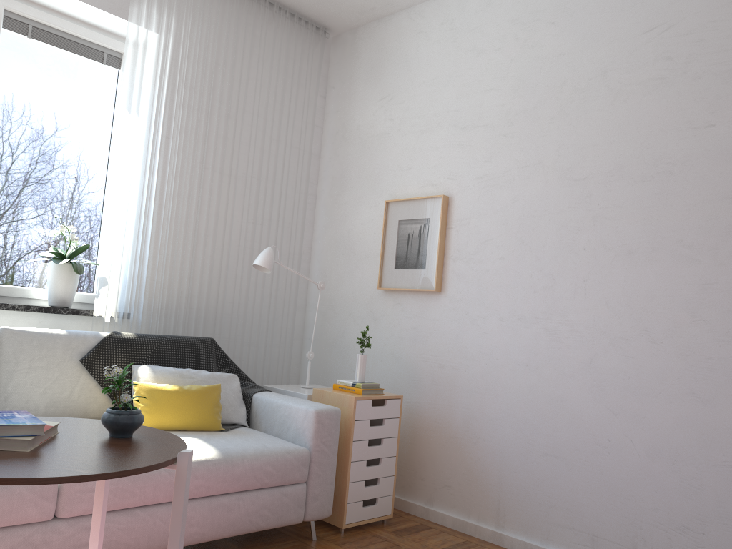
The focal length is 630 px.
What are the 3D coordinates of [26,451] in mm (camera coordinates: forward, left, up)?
(1261, 676, -330)

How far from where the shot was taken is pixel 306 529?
2.99 meters

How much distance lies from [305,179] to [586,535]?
2.57 m

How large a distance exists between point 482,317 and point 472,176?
0.75 m

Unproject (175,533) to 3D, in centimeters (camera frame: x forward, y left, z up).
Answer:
(131, 39, -51)

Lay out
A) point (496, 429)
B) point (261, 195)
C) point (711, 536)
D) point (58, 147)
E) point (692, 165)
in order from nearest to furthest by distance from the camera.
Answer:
1. point (711, 536)
2. point (692, 165)
3. point (496, 429)
4. point (58, 147)
5. point (261, 195)

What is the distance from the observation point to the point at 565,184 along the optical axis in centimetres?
298

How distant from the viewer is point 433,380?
11.1 feet

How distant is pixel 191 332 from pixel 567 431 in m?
2.04

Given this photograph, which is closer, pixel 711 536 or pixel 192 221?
pixel 711 536

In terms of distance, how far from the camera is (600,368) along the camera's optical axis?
2.77 m

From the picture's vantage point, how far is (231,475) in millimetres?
2453

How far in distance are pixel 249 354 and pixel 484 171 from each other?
1741mm

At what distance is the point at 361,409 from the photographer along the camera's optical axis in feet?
9.90

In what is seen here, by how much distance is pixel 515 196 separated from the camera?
124 inches

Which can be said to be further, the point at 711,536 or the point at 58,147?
the point at 58,147

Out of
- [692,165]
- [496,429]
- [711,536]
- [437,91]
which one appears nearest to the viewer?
[711,536]

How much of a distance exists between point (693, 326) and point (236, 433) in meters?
1.95

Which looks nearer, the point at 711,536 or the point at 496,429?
the point at 711,536

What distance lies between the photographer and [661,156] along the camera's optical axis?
2682 mm

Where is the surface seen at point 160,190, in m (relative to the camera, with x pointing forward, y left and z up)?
(3.36, 1.09, 0.50)

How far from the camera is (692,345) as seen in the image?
2.52 metres

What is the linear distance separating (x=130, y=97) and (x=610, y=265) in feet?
8.14
